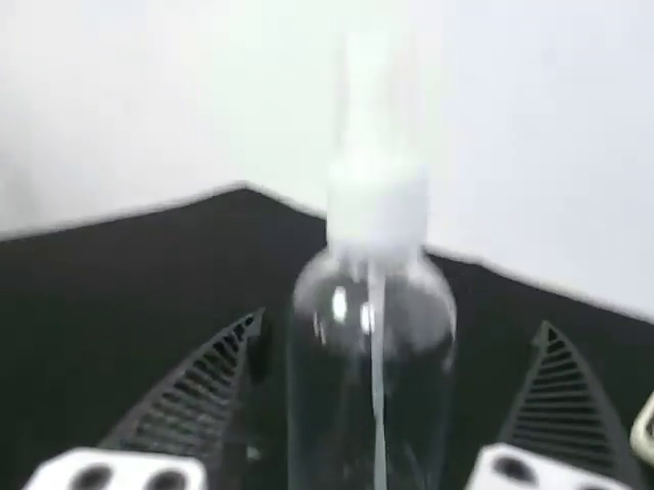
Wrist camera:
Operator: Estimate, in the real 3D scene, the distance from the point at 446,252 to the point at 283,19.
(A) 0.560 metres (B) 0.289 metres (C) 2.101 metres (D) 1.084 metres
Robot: (B) 0.289 metres
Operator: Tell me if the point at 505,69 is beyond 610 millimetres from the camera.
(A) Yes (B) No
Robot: (B) No
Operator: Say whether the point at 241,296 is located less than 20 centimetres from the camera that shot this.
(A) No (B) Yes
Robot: (A) No
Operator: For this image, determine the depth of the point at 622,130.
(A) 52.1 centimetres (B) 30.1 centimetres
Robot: (B) 30.1 centimetres
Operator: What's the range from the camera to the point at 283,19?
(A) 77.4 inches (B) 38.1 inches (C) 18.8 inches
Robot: (C) 18.8 inches
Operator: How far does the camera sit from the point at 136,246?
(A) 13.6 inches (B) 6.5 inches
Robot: (A) 13.6 inches
